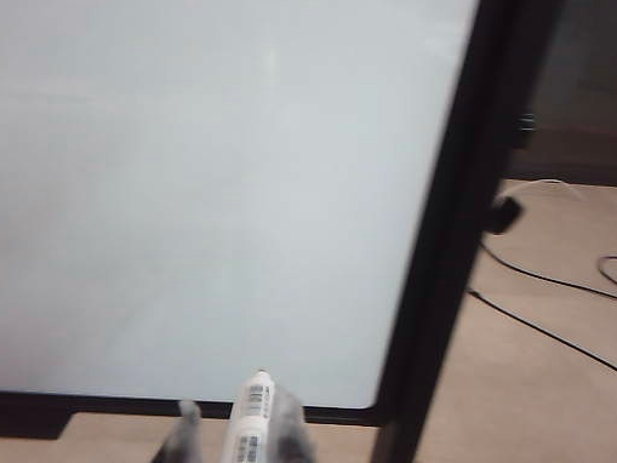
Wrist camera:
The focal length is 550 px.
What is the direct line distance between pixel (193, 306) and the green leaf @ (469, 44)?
I can't find the green leaf in this picture.
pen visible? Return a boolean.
true
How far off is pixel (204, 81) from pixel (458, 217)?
0.159 meters
